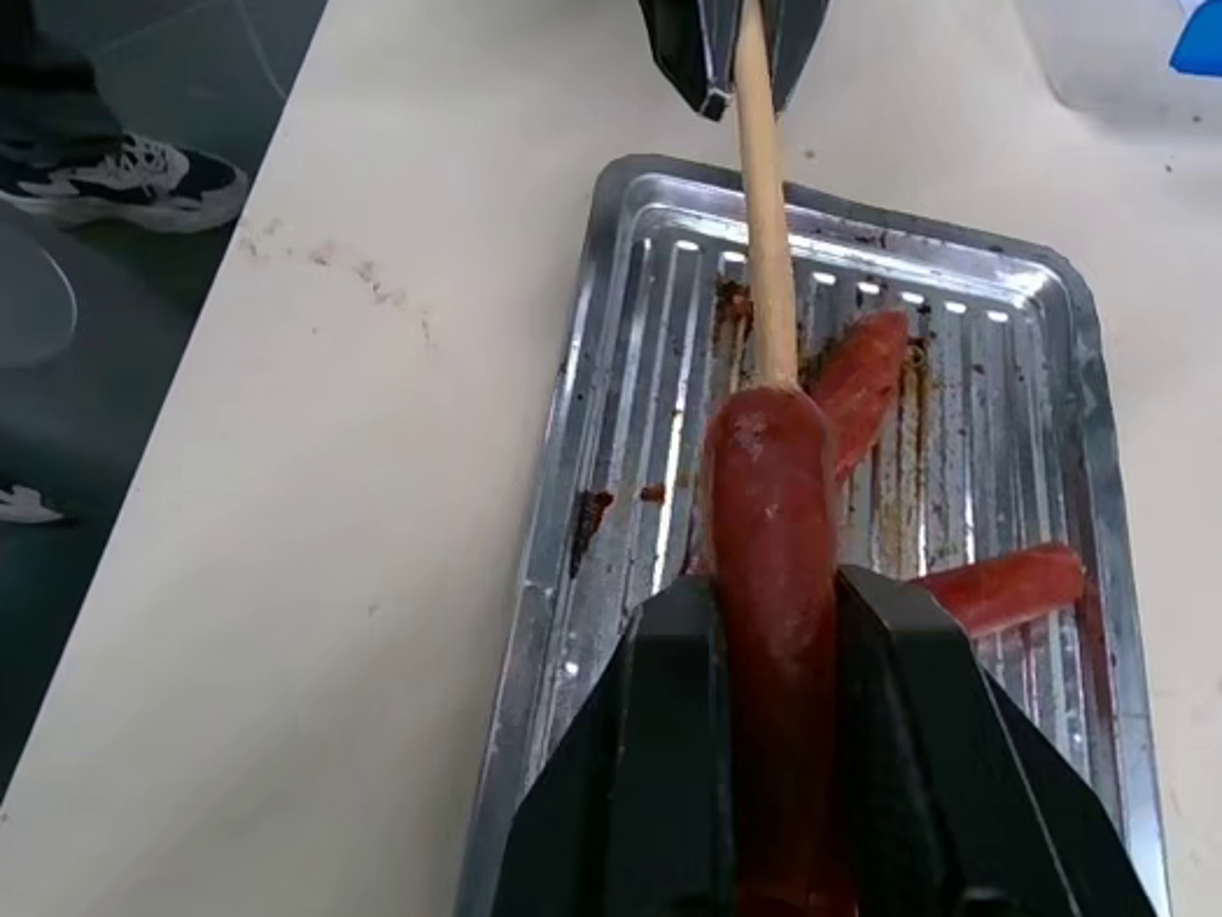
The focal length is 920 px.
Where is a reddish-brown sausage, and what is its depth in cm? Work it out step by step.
Location: (992, 593)
Edge pixels: (994, 557), (1013, 627)
Apparent span = √((1013 - 994)² + (627 - 557)²) = 73 px
Real span ≈ 1.6 cm
Distance = focal length · real span / apparent span = 920 · 1.6 / 73 = 20.2 cm
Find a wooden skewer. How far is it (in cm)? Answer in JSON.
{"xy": [775, 306], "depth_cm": 11.6}
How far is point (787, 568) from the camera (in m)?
0.087
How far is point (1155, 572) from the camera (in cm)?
22.5
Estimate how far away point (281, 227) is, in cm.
21.4
